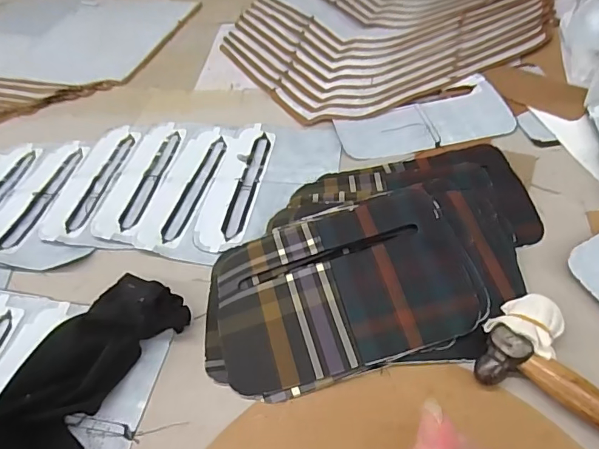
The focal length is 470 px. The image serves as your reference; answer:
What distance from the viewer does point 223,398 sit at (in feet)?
1.089

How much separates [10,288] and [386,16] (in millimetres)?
593

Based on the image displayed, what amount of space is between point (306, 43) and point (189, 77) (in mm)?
173

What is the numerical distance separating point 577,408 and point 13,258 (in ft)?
1.551

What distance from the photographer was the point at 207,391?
0.337 m

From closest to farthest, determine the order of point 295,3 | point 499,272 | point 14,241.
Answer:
1. point 499,272
2. point 14,241
3. point 295,3

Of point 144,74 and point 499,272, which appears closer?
point 499,272

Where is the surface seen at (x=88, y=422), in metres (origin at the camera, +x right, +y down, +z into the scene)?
(-0.148, 0.139, 0.326)

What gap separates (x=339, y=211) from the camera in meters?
0.407

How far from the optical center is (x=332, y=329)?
346 mm

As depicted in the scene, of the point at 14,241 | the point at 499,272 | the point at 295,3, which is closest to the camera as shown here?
the point at 499,272

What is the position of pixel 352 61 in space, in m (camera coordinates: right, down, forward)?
(0.072, -0.219, 0.628)

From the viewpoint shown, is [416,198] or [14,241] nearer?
[416,198]

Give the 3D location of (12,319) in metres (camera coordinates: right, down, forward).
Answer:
(-0.238, 0.079, 0.387)

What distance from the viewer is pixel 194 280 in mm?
409

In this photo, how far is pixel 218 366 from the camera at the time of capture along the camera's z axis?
1.145ft

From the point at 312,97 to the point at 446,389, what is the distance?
38.6cm

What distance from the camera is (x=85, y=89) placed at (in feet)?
2.104

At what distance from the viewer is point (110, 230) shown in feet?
1.482

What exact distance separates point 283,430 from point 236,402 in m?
0.038

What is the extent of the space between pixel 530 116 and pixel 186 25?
21.57 inches

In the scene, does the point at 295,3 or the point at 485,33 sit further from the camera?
the point at 295,3

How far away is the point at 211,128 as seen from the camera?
55.4cm
